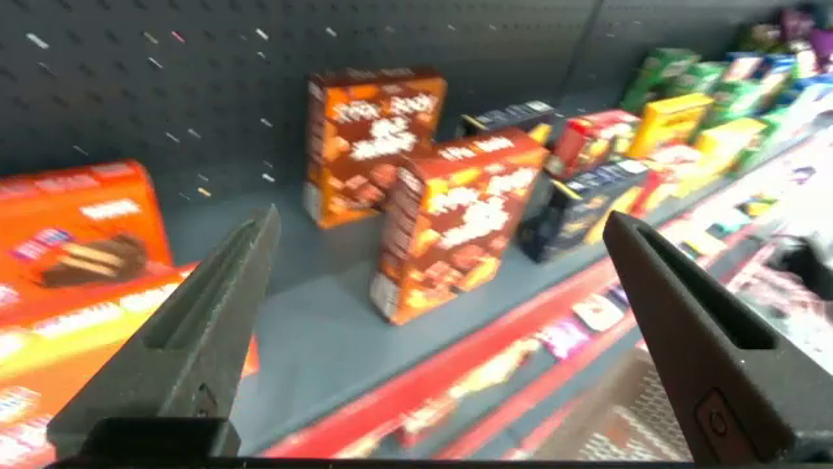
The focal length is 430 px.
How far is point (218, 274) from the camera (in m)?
0.09
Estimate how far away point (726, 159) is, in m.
0.85
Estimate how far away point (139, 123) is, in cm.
40.2
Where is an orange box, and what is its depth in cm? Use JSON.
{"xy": [374, 108], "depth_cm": 43.7}
